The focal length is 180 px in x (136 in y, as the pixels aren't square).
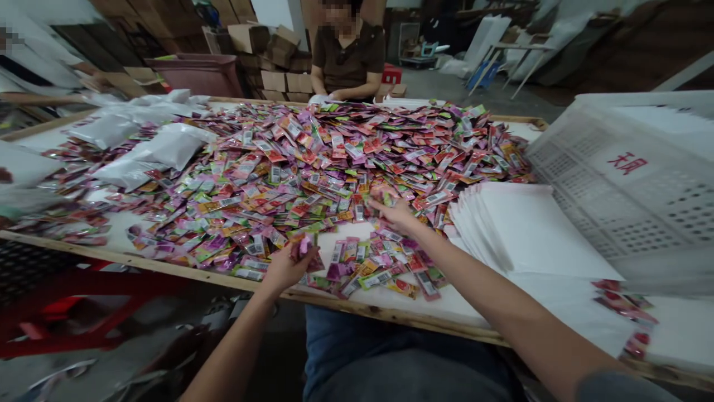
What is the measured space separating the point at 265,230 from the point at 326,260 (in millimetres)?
173

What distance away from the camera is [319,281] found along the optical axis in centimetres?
37.8

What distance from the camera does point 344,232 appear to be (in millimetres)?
471

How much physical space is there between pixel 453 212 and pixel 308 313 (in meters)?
0.509

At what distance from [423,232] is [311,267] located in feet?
0.754

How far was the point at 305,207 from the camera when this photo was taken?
441 millimetres

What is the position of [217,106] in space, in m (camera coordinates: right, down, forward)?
(-0.818, -0.770, 1.067)

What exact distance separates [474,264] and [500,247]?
16.7cm

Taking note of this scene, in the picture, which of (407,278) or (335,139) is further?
(335,139)

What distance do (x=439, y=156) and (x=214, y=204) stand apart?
2.022 feet

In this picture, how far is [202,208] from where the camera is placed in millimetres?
407

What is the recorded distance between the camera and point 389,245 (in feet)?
1.410

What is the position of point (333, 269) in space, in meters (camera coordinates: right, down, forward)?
(-0.040, 0.205, 0.396)

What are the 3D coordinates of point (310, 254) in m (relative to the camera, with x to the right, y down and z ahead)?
(-0.077, 0.133, 0.333)

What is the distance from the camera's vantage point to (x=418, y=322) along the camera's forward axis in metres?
0.302

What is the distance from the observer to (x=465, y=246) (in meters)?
0.416

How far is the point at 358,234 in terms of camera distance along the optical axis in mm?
465

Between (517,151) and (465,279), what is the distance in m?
0.570

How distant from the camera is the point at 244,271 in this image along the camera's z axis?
39.1 centimetres

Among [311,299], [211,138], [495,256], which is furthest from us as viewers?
[211,138]

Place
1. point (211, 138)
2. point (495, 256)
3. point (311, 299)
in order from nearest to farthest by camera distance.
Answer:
point (311, 299), point (495, 256), point (211, 138)

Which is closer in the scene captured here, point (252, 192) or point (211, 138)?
point (252, 192)

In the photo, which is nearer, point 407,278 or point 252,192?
point 407,278
